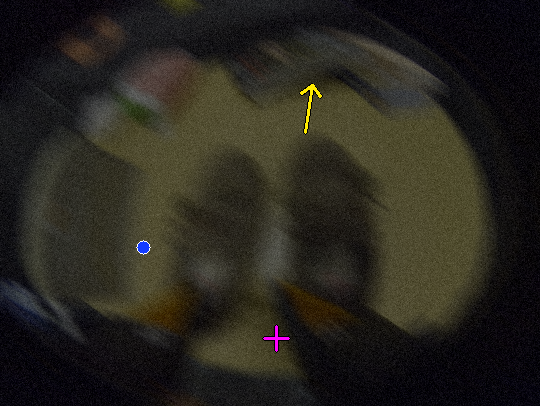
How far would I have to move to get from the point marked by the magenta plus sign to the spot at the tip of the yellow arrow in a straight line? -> About 46.7 cm
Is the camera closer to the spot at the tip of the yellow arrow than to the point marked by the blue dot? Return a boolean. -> False
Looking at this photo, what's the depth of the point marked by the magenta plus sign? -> About 15.5 cm
